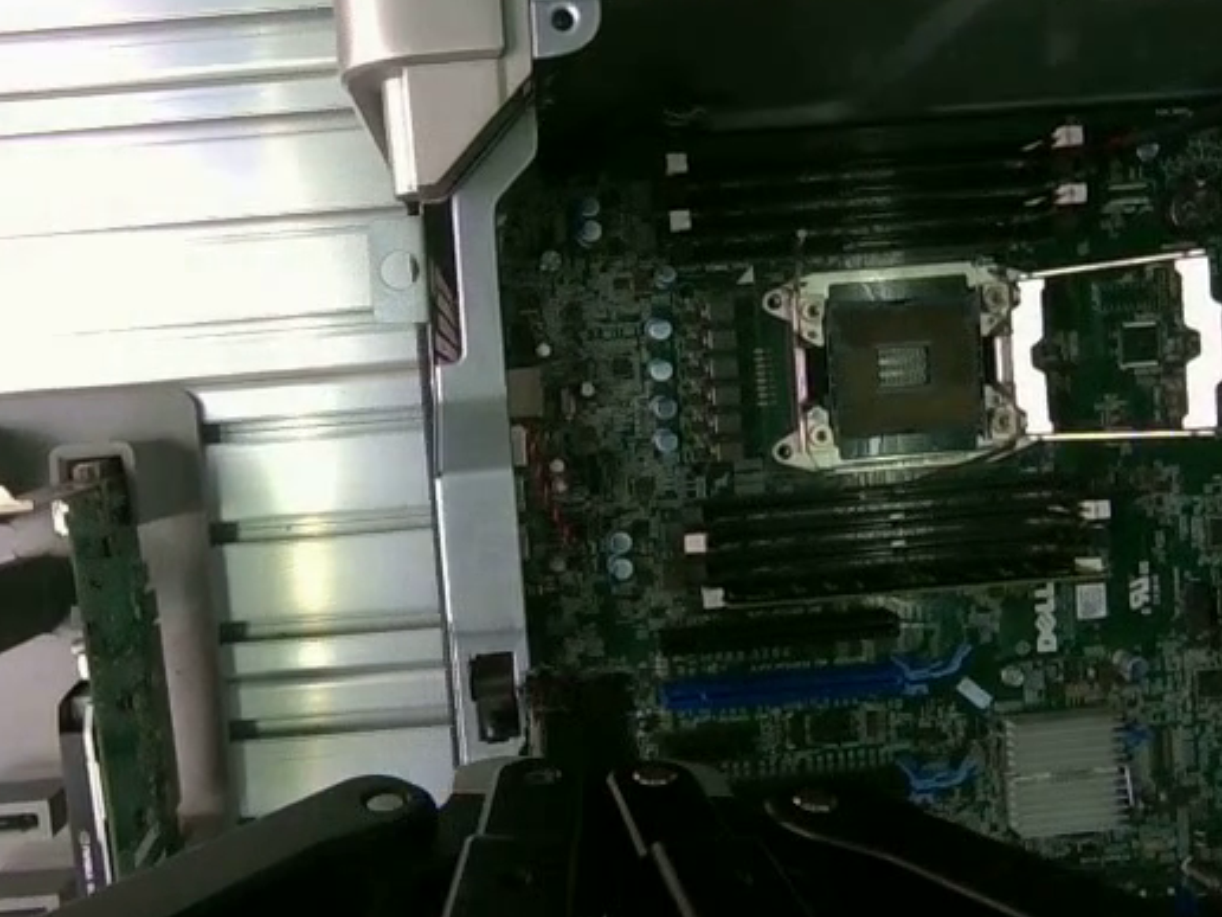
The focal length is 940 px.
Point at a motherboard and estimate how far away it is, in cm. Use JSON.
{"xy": [891, 413], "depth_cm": 34.9}
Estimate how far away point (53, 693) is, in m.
0.366
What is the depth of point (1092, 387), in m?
0.352
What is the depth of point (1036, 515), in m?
0.350
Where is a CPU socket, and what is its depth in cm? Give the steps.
Pixel: (901, 351)
Edges: (793, 374), (1006, 360)
Span in pixels = √((1006 − 793)² + (374 − 360)²) = 213 px
Actual span ≈ 8.0 cm
Depth = focal length × actual span / span in pixels = 940 × 8.0 / 213 = 35.3 cm
